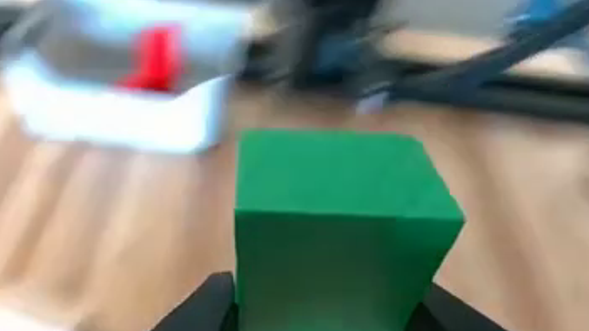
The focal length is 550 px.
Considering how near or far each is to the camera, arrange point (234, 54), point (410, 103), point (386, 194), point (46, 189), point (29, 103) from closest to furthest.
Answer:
1. point (386, 194)
2. point (46, 189)
3. point (29, 103)
4. point (234, 54)
5. point (410, 103)

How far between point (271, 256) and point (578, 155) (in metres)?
0.613

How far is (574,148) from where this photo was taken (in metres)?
0.612

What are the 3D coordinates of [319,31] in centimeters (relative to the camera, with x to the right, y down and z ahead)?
(2.5, -14.0, 58.5)

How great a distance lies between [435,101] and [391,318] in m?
0.571

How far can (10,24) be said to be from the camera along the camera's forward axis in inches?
23.81

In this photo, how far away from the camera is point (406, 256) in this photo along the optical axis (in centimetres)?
7.7

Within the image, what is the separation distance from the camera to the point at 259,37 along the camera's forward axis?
2.185 feet

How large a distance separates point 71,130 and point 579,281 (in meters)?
0.465

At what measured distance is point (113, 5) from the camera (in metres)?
0.561

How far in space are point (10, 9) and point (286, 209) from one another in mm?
679

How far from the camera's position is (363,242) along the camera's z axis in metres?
0.074

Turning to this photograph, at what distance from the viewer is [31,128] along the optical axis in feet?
1.652

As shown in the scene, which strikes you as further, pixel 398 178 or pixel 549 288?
pixel 549 288

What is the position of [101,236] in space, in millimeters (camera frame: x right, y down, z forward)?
(-152, 56, 417)

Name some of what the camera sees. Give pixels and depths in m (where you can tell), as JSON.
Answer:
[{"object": "clear bin", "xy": [119, 91]}, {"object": "green block", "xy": [344, 251], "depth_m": 0.075}]

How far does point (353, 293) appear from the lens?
0.084 meters

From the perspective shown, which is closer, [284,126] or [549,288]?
[549,288]
